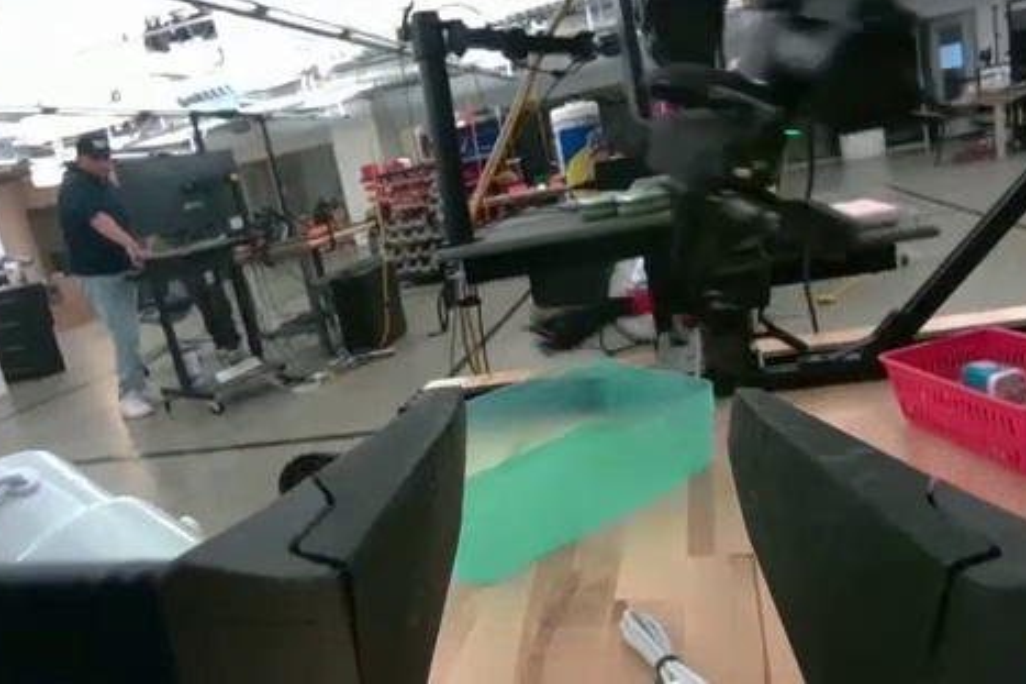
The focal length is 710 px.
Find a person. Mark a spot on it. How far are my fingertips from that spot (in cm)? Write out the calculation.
Where the fingertips would meet: at (601, 420), depth: about 11.0 cm
Person: at (106, 269), depth: about 345.1 cm
Ahead = object depth - fingertip depth = 345.1 - 11.0 = 334.1 cm
Right of the fingertips: about -210.6 cm
Down from the fingertips: about -14.6 cm
Total distance = sqrt(ahead^2 + right^2 + down^2) = sqrt(334.1^2 + (-210.6)^2 + (-14.6)^2) = 395.2 cm
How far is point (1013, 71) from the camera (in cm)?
421.9
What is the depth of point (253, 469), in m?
2.736
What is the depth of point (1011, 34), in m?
4.177
